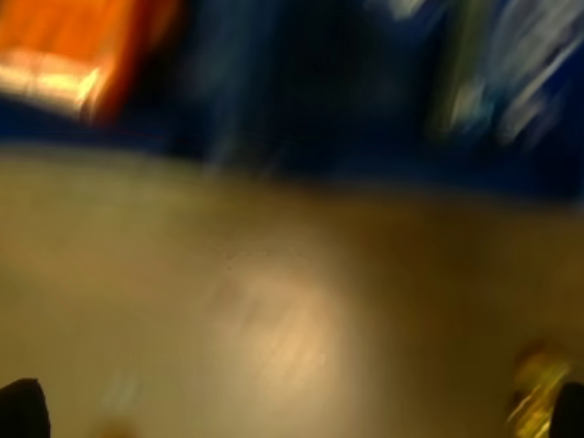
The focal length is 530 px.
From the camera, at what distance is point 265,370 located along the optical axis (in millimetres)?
201

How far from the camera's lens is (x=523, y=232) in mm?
192

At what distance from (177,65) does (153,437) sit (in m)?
0.139

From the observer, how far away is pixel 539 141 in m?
0.177

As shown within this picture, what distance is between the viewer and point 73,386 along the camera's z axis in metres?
0.202

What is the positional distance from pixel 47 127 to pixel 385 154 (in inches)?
4.12

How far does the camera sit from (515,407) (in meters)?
0.204

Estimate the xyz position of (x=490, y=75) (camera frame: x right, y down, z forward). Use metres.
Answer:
(0.066, -0.047, 0.174)

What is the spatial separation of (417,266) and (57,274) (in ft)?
0.430

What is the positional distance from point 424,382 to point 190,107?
132mm

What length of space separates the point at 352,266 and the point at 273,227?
3.2 centimetres

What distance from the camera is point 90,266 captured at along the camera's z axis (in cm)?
19.3

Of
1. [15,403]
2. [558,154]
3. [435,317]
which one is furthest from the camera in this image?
[435,317]

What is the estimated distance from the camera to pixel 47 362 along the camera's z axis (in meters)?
0.200

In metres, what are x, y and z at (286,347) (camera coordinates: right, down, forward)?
(-0.002, 0.048, 0.199)

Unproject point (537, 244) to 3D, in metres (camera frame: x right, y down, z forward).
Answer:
(0.090, 0.009, 0.193)

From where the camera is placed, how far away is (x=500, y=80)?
17.4cm

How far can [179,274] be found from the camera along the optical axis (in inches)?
7.62

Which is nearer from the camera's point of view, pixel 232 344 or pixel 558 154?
pixel 558 154

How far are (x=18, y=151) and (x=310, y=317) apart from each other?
0.388 feet

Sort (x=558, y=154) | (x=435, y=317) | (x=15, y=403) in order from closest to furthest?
(x=15, y=403), (x=558, y=154), (x=435, y=317)

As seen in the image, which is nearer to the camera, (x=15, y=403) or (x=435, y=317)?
(x=15, y=403)

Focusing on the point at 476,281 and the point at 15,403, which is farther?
the point at 476,281
